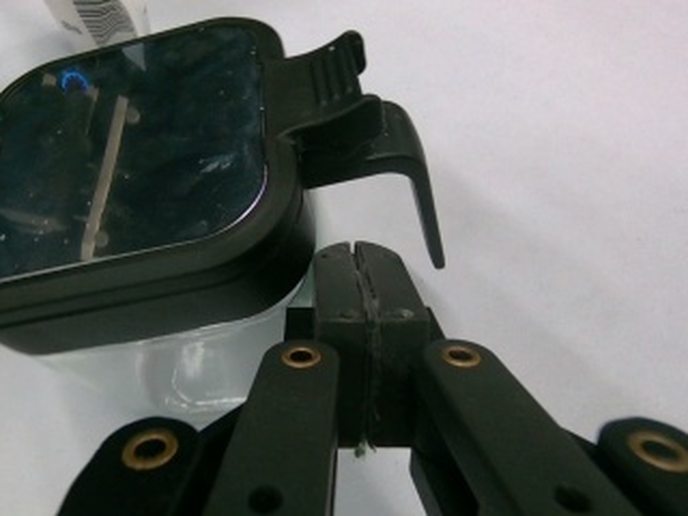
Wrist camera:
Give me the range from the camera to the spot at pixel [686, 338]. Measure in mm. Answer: 139 mm
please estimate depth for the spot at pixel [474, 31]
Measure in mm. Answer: 234 mm
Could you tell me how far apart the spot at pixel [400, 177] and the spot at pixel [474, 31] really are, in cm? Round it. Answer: 10 cm
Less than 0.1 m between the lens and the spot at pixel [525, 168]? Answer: no
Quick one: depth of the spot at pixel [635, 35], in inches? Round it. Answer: 8 in
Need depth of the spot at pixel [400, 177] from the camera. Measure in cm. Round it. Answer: 19 cm
